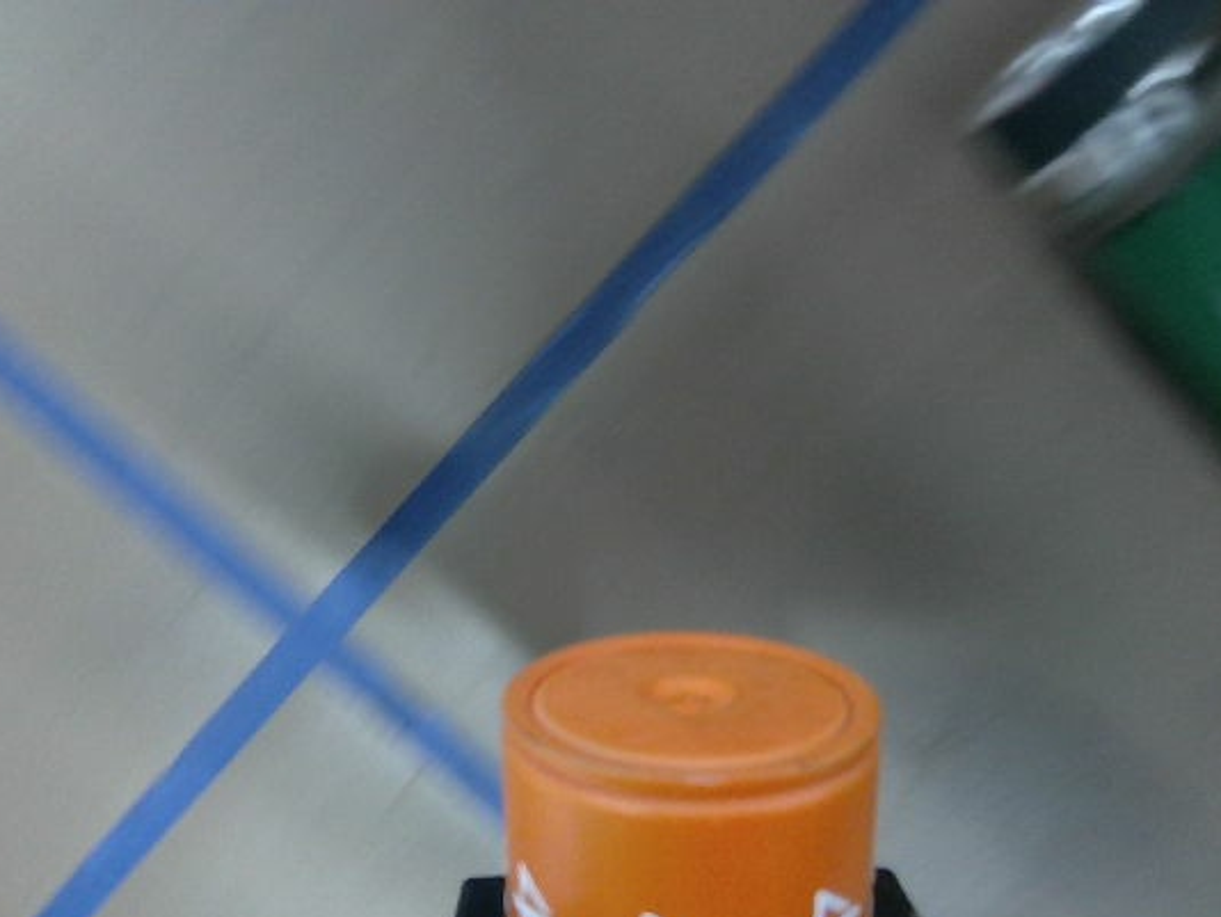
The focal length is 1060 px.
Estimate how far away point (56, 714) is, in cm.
23.2
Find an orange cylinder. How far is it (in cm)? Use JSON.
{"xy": [689, 771], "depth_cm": 12.1}
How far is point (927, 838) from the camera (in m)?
0.24
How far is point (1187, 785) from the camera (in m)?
0.24
